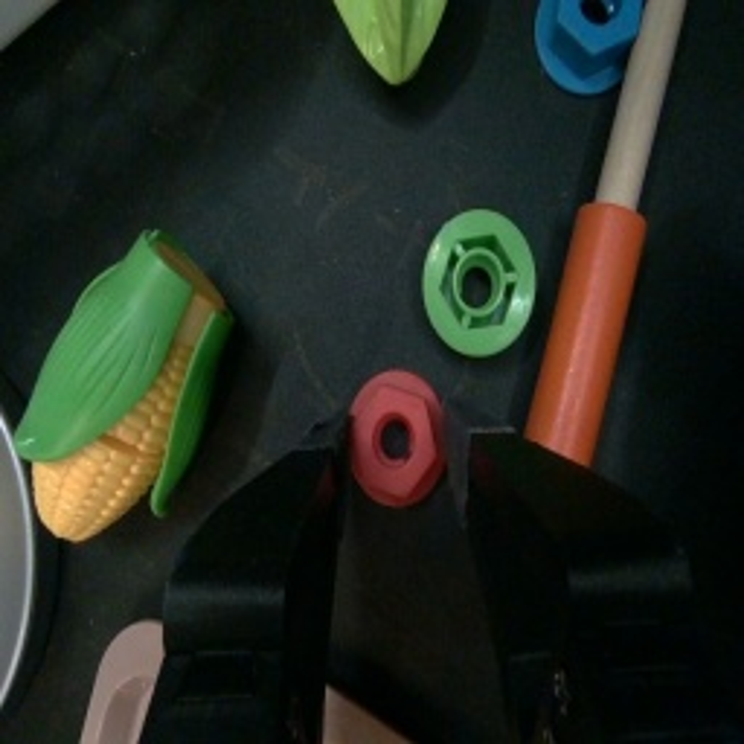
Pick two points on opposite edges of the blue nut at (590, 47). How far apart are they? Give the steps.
Physical size ≈ 2.7 cm
Endpoints: (536, 47), (629, 47)
Size in the image = 629 − 536 = 93 px
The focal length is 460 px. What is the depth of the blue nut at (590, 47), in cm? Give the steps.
Distance = focal length × physical size / size in the image = 460 × 2.7 / 93 = 13.4 cm
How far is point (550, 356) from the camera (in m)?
0.13
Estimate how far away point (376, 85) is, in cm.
15.3
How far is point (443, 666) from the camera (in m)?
0.14
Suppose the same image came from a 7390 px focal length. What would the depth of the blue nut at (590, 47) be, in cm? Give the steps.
Distance = focal length × physical size / size in the image = 7390 × 2.7 / 93 = 214.5 cm
